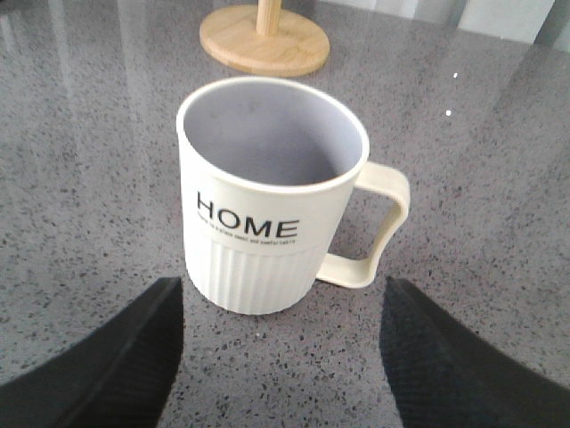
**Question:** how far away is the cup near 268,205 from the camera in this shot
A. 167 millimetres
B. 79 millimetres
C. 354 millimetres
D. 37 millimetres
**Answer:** A

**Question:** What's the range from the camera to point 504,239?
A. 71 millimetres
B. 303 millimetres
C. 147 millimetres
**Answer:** B

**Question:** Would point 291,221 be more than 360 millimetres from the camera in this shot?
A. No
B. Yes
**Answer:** A

